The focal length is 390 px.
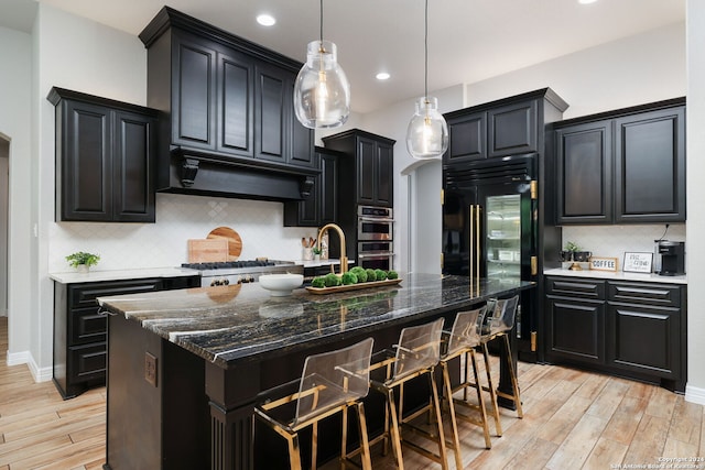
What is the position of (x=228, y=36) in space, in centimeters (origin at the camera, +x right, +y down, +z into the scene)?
(-121, -193, 380)

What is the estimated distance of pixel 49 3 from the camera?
338cm

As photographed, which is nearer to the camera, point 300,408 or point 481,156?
point 300,408

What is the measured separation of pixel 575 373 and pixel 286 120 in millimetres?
3901

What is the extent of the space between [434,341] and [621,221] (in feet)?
9.06

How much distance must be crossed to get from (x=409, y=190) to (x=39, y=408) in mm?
5516

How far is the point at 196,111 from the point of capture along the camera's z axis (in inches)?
144

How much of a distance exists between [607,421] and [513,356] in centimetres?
71

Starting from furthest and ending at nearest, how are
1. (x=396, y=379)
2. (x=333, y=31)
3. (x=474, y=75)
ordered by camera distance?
(x=474, y=75) > (x=333, y=31) > (x=396, y=379)

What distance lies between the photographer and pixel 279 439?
1.88m

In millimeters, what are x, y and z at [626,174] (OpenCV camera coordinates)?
(2555, -566, 3641)

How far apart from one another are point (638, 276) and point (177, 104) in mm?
4418

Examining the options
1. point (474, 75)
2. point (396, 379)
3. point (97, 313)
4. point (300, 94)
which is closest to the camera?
point (396, 379)

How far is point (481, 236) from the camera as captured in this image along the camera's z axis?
4.35 metres

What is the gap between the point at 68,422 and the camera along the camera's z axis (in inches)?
104

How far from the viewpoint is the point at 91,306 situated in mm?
3107

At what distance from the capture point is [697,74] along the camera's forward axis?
2967 millimetres

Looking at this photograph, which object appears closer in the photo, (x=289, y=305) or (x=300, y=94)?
(x=289, y=305)

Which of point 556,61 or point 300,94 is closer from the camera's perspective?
point 300,94

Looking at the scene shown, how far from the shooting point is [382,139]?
572 centimetres

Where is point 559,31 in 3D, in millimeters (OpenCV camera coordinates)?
(2051, -2024, 3873)

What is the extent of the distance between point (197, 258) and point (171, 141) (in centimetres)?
130

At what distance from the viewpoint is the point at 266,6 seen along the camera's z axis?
11.3 feet
